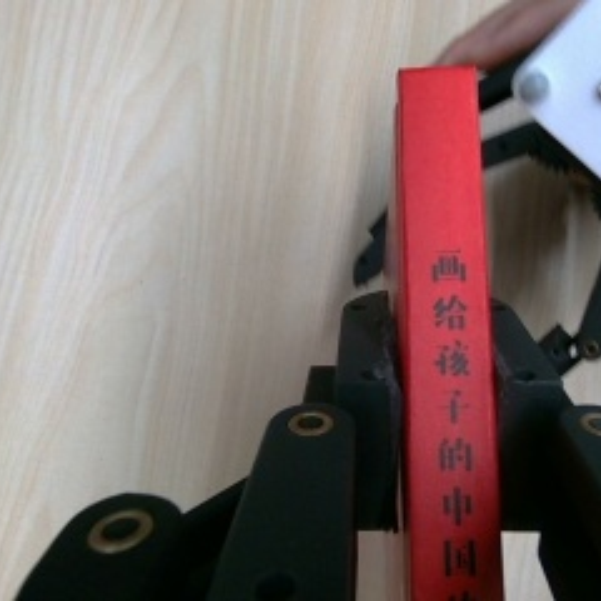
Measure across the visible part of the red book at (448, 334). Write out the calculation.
True size ~ 1.3 cm
Edges: (400, 337), (490, 332)
Size in the image = sqrt((490 - 400)**2 + (337 - 332)**2) = 90 px
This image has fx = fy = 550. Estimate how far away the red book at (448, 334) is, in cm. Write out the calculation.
Distance = focal length * true size / size in the image = 550 * 1.3 / 90 = 7.9 cm
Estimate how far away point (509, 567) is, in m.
0.23
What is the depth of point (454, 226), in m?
0.08
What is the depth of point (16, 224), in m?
0.24
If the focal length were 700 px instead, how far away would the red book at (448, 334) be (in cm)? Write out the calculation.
Distance = focal length * true size / size in the image = 700 * 1.3 / 90 = 10.1 cm
